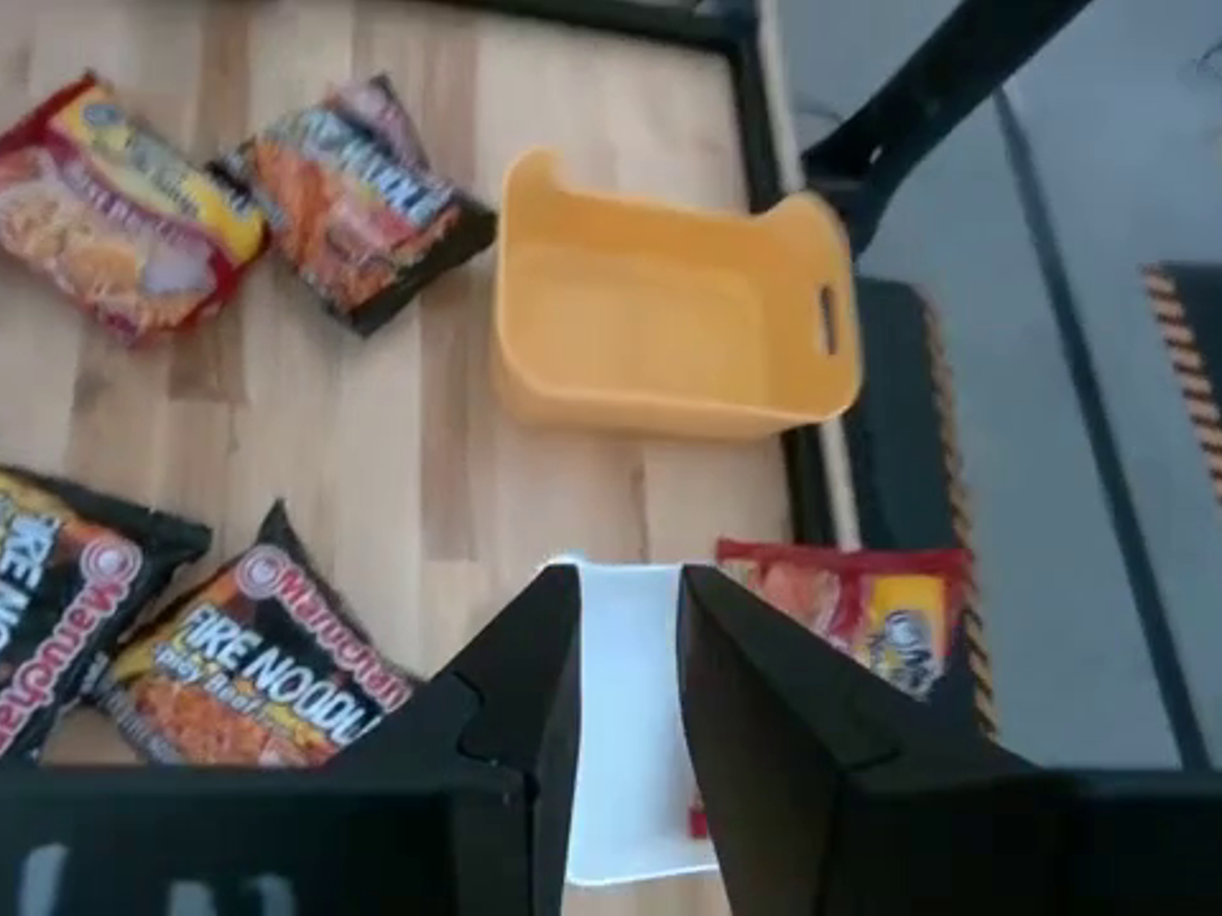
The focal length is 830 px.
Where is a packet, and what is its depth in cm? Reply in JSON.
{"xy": [80, 192], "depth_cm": 41.2}
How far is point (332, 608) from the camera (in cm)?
38.1
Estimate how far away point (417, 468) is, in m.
0.456
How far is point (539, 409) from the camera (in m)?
0.447
